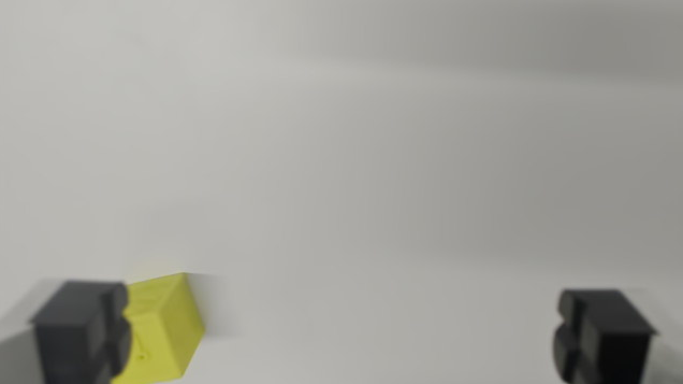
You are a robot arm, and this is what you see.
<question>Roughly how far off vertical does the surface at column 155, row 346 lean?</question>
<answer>84 degrees</answer>
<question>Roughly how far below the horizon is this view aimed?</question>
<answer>70 degrees</answer>
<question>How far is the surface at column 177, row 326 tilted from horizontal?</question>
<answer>89 degrees</answer>
